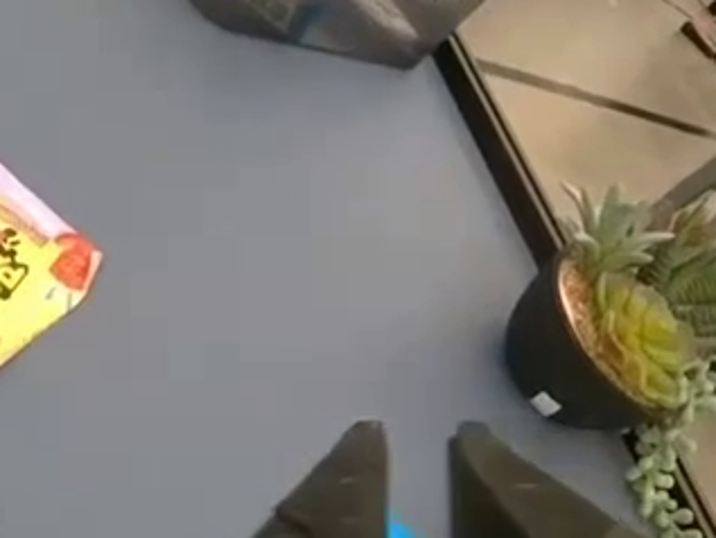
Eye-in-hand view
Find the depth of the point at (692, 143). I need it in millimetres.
About 3398 mm.
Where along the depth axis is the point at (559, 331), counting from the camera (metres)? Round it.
About 0.35 m.
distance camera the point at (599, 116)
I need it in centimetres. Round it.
About 297 cm.
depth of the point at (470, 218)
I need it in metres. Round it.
About 0.46 m.
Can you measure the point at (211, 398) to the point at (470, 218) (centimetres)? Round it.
About 23 cm.
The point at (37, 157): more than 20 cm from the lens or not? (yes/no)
Yes.
